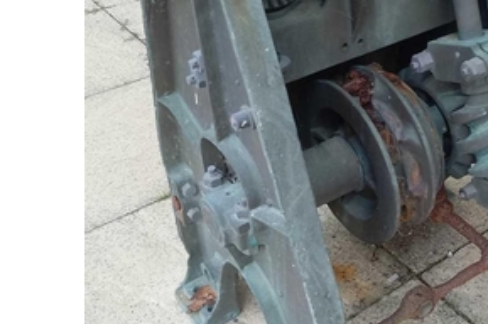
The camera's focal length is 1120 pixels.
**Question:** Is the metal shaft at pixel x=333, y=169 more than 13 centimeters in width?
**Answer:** No.

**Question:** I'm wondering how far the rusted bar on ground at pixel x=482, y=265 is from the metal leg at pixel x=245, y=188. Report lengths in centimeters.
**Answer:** 41 centimeters.

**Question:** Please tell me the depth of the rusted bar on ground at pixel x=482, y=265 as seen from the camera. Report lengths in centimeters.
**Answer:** 168 centimeters.

